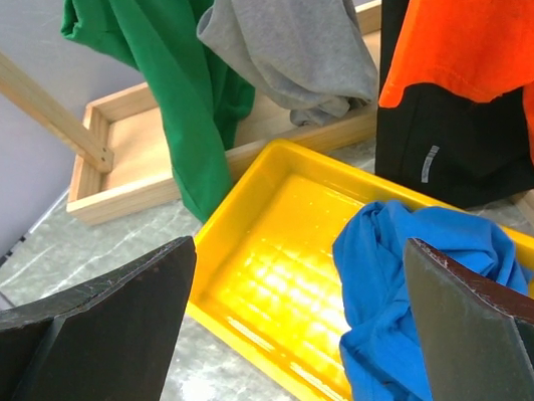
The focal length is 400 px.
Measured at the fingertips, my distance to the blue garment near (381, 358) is 28.3 centimeters.
